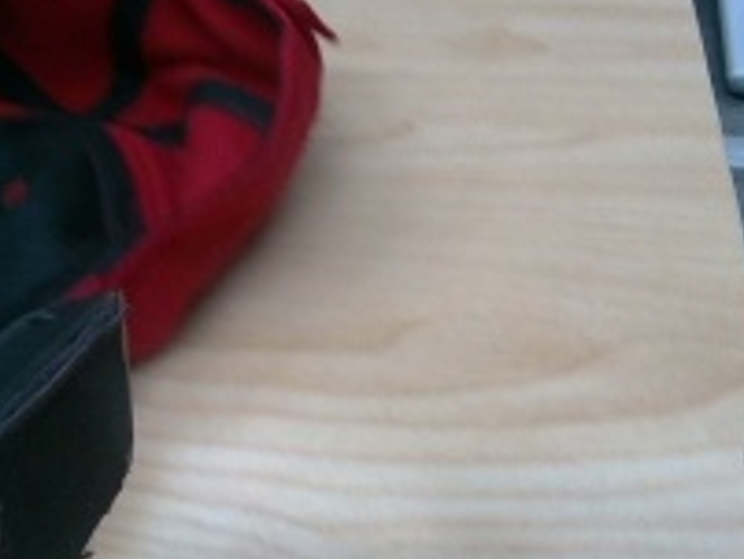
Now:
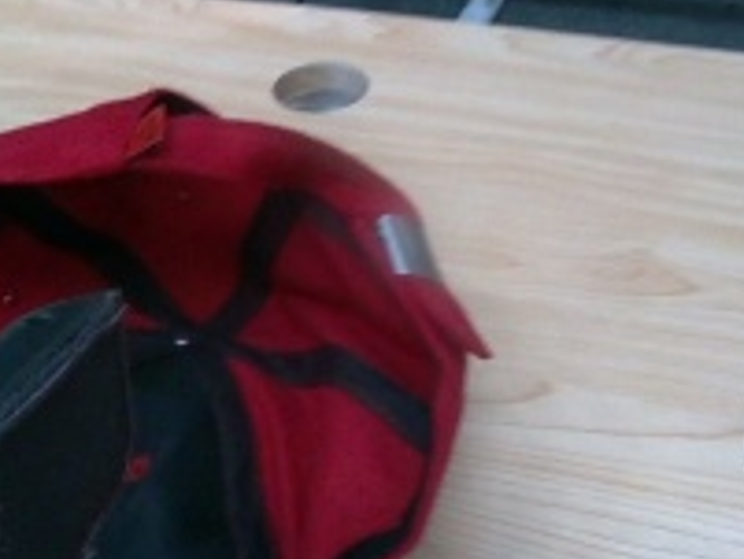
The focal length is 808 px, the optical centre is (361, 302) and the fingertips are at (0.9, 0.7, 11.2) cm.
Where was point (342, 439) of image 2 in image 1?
[208, 147]
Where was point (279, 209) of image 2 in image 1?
out of view
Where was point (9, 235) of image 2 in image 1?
out of view
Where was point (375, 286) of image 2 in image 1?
[232, 11]
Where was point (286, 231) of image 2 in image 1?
out of view
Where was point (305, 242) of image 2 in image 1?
[168, 1]
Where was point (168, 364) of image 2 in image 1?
[43, 129]
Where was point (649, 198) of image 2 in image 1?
out of view
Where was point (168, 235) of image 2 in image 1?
[36, 29]
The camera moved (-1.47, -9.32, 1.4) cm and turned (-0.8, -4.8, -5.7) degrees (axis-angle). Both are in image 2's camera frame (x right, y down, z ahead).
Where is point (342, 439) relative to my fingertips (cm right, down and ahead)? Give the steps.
In image 1: (208, 147)
Lens distortion: small
Without the rotation = (208, 147) rotated by (0.8, 4.8, 5.7) degrees = (293, 126)
Disparity in y = 126 − 439 = -313 px
Pixels from centre = 126 − 302 = -176 px
Depth = (focal length × move down − pixels from centre × move ahead) ÷ disparity = (808 × (-9.32) − (-176) × 1.4) ÷ (-313) = (-7530.56 − (-246.4)) ÷ (-313) = -7284.16 ÷ (-313) = 23.3 cm
Right of the camera = (x − centre x) × depth ÷ focal length = (342 − 361) × 23.3 ÷ 808 = -0.5 cm
Down from the camera = (y − centre y) × depth ÷ focal length = (439 − 302) × 23.3 ÷ 808 = 4.0 cm
Offset = (right, down, depth) − fingertips = (-0.5, 4.0, 23.3) − (0.9, 0.7, 11.2) = (-1.4, 3.3, 12.1) cm
Between the fingers? no
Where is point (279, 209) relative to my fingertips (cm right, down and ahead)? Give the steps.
In image 1: out of view, so can't triangulate
Depth ≈ 26.5 cm
Right of the camera = (x − centre x) × depth ÷ focal length = (279 − 361) × 26.5 ÷ 808 = -2.7 cm
Down from the camera = (y − centre y) × depth ÷ focal length = (209 − 302) × 26.5 ÷ 808 = -3.1 cm
Offset = (right, down, depth) − fingertips = (-2.7, -3.1, 26.5) − (0.9, 0.7, 11.2) = (-3.6, -3.8, 15.3) cm
Between the fingers? no
